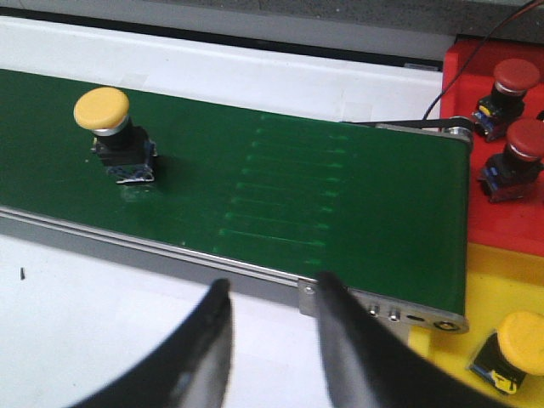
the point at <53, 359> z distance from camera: 34.3 centimetres
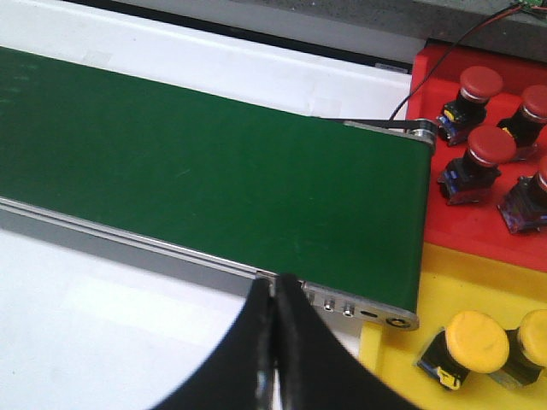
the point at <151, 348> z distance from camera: 33.0 centimetres
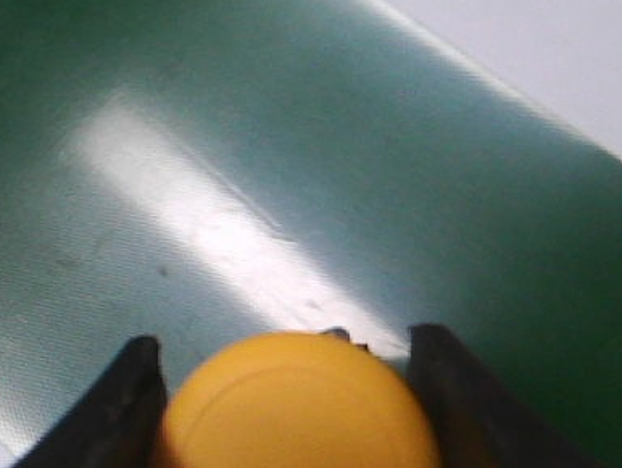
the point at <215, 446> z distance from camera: 9.4 centimetres
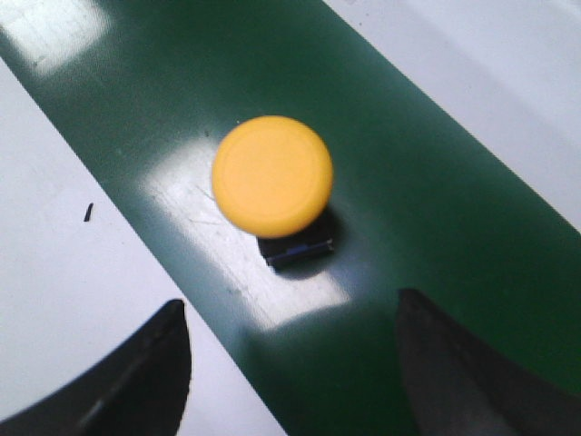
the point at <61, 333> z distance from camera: 27.2 centimetres
